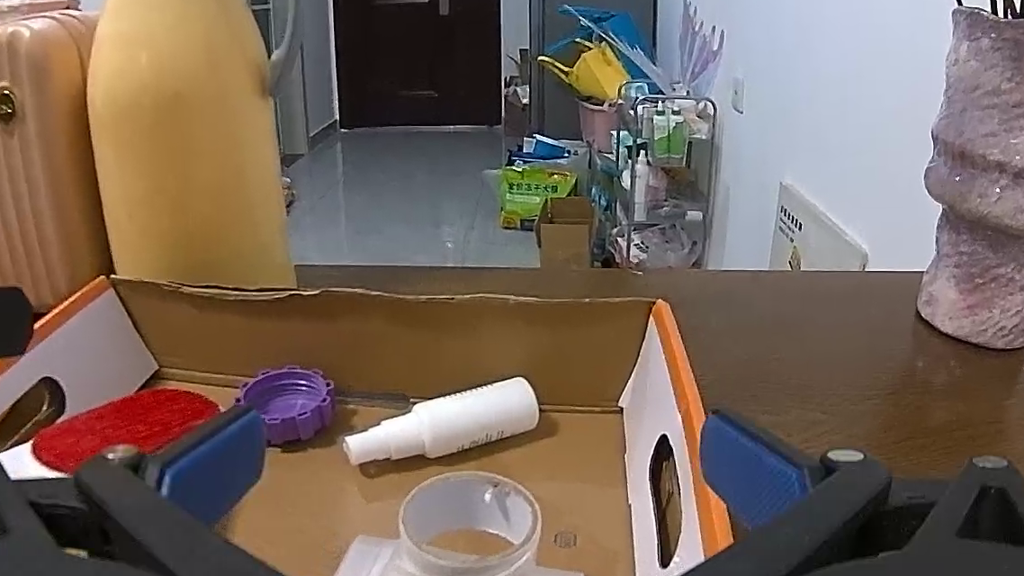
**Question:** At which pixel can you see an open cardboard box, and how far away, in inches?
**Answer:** (385, 326), 14 inches

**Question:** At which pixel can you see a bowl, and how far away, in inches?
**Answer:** There isn't a bowl in this view.

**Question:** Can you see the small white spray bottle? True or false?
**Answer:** true

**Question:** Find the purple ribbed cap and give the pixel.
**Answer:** (288, 400)

